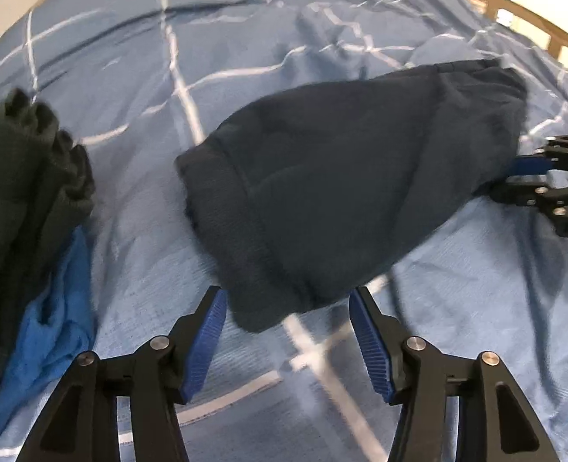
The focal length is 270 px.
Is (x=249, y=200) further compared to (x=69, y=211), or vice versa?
(x=249, y=200)

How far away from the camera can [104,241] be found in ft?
0.54

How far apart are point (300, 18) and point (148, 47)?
276 millimetres

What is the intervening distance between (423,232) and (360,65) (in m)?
0.26

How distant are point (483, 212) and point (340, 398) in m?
0.17

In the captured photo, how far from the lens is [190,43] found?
325 mm

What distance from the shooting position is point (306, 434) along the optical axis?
0.10m

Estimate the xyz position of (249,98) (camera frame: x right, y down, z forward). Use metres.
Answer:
(-0.036, -0.134, 0.248)

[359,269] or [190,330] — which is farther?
[359,269]

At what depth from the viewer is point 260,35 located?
1.095ft

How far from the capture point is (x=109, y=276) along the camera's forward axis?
0.15 meters

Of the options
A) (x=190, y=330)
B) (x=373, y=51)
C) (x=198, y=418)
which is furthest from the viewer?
(x=373, y=51)

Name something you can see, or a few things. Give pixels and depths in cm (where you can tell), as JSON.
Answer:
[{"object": "blue checked bedcover", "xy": [137, 71], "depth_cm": 28.8}, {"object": "bright blue cloth", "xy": [45, 328]}, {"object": "wooden rail", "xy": [552, 31]}]

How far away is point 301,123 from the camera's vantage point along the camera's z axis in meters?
0.16

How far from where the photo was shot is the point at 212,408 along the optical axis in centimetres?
10.9

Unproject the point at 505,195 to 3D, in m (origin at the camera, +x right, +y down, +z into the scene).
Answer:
(0.176, -0.027, 0.157)

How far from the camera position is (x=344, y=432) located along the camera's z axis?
0.10 metres

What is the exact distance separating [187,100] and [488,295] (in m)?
0.32
